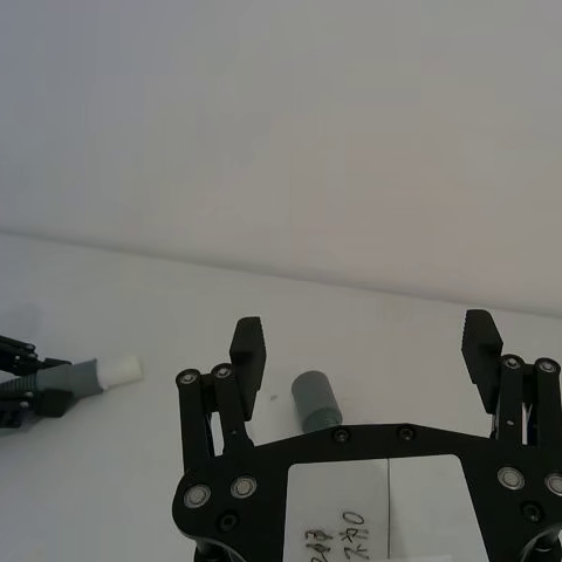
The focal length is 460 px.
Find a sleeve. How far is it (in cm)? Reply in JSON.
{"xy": [313, 402], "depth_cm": 28.1}
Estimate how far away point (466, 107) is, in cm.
35.8
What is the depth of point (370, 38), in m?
0.346
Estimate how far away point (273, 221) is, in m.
0.453
